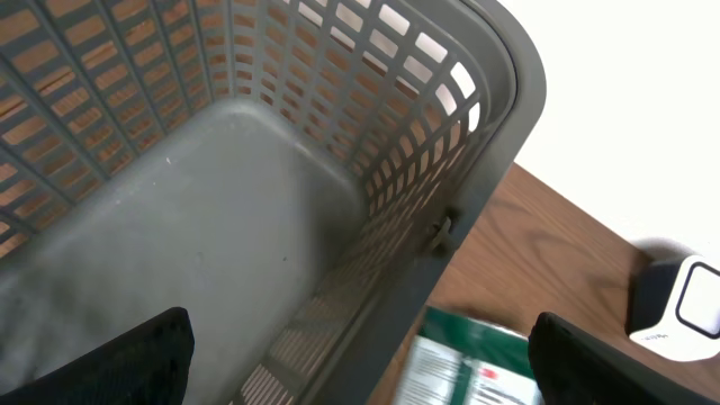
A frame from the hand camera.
* **lens-to-point 138,107 distance:** 0.345 m
* **nearer item, point 475,384 vs point 487,92:** point 487,92
* **farther object (point 633,295 | point 50,222):** point 633,295
